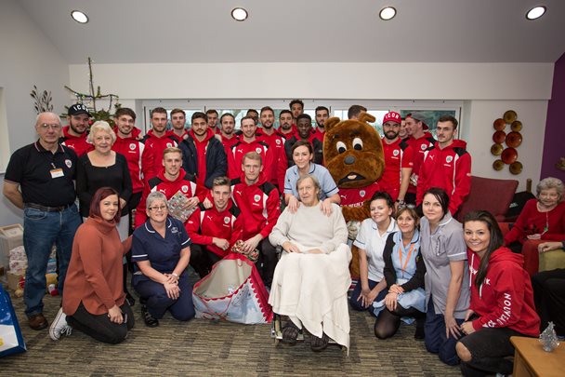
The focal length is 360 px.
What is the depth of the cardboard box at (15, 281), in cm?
346.5
